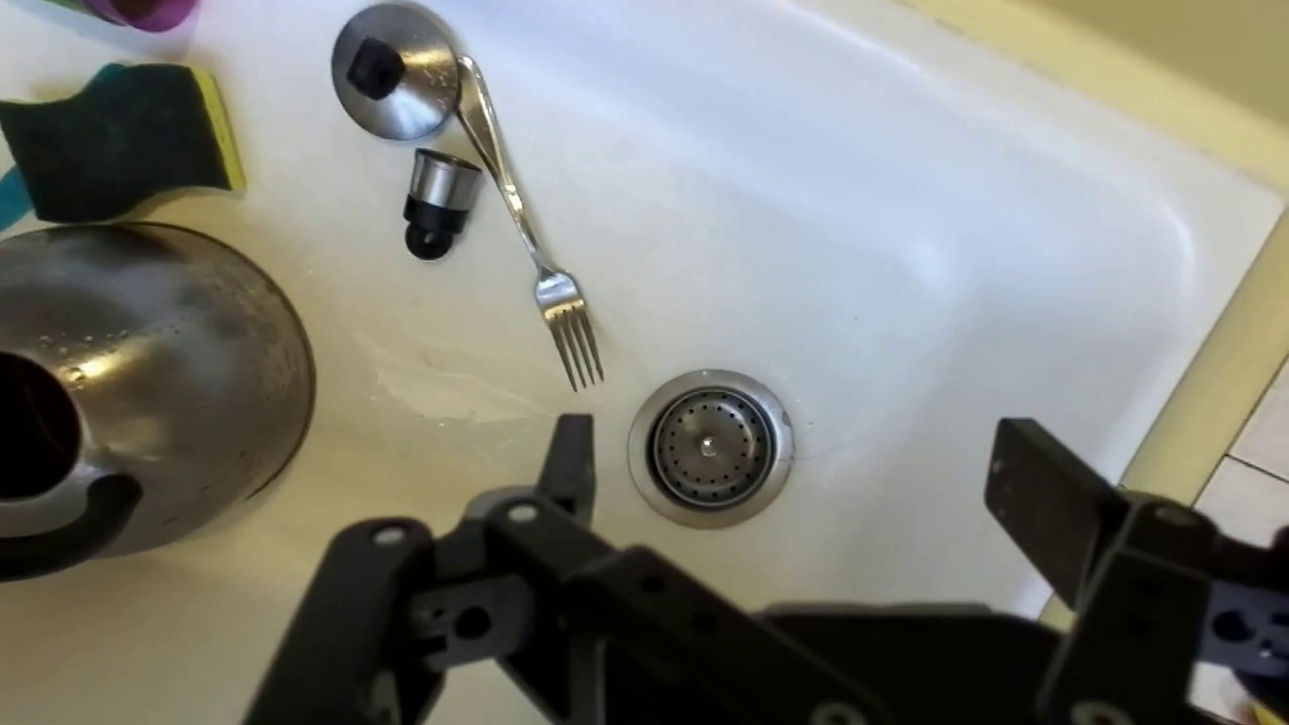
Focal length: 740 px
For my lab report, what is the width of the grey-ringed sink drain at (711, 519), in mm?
Around 112 mm.

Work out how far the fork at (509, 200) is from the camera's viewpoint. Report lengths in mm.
Around 452 mm.

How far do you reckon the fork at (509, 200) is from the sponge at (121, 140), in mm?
Around 218 mm.

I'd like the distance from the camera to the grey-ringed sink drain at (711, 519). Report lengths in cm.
Around 50.9 cm.

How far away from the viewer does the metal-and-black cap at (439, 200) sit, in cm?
Around 42.9 cm.

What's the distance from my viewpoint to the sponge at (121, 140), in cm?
Around 42.1 cm.

